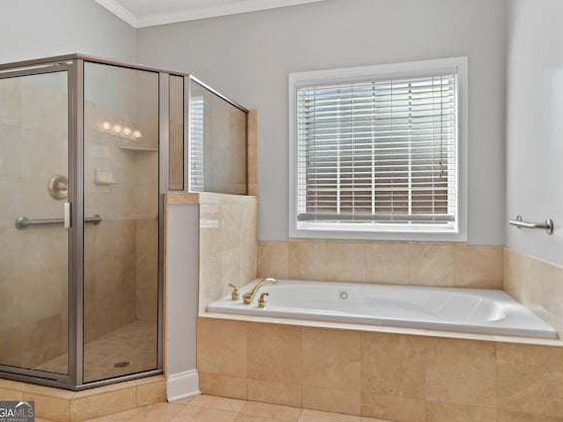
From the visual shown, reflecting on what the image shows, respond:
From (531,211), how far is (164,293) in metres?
2.08

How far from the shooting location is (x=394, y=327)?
1868mm

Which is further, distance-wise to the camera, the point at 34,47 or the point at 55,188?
the point at 34,47

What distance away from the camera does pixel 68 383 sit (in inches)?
75.6

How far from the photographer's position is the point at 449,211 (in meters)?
2.64

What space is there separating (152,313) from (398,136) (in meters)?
2.03

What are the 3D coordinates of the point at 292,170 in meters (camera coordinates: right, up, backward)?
(0.09, 0.32, -2.91)

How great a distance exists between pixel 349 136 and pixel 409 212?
2.36ft

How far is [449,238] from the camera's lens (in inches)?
103

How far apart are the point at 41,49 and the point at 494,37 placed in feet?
9.82

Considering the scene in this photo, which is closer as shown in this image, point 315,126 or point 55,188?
point 55,188

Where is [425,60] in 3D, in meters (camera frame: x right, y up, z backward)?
(1.02, 1.06, -2.62)

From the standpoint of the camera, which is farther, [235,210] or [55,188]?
[235,210]

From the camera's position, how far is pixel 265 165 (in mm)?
2977

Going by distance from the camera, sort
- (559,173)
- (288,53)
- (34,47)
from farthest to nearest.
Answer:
(288,53) > (34,47) > (559,173)

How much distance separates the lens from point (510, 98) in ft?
7.88

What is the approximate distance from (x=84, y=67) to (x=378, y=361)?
2101mm

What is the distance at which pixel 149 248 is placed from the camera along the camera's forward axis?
2.08 m

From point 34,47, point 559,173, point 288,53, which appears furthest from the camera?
point 288,53

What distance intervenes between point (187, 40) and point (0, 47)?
4.57 feet

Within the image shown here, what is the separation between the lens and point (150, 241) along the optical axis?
2.08 m

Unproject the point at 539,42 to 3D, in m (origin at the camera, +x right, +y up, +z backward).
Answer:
(1.37, 0.90, -1.95)

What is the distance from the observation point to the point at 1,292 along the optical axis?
2.10m
